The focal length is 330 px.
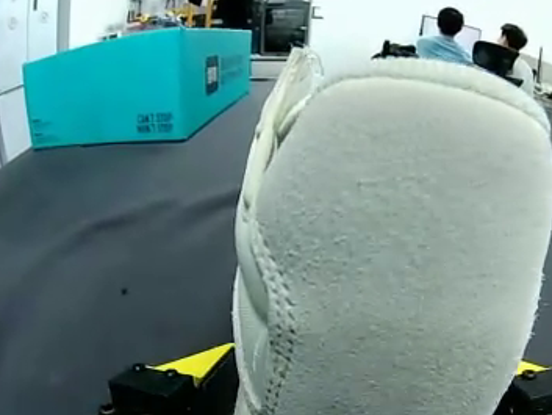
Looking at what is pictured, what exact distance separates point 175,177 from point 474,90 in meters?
0.29

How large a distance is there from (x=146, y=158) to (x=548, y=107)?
3.37 meters

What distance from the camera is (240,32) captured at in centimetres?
55.4

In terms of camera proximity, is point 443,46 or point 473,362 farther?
point 443,46

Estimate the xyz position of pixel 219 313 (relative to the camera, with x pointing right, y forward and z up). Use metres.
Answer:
(-0.030, 0.157, -0.052)

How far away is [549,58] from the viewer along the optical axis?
2.30 metres

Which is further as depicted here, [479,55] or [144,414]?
[479,55]

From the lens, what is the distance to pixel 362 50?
8.951 feet

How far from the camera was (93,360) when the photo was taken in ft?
0.42

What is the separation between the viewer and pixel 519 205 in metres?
0.04

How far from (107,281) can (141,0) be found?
3.71 metres

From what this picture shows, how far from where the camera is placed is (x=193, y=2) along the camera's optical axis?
6.580 ft

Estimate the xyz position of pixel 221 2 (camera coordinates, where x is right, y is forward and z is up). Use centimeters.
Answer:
(-47.0, 202.5, 144.6)

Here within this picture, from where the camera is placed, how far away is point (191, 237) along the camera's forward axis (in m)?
0.22

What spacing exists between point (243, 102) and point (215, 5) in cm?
205.0

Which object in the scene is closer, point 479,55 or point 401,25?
point 479,55

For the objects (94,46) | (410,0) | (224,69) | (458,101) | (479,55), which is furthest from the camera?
(410,0)

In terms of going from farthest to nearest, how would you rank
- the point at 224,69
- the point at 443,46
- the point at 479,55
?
the point at 443,46 → the point at 479,55 → the point at 224,69

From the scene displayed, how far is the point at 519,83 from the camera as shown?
133.6 centimetres

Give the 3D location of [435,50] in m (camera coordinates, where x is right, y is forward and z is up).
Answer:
(0.969, 1.783, 1.039)

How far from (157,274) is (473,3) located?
3.47 metres

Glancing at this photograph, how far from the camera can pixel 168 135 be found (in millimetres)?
392

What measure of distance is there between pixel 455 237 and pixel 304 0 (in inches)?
111.58
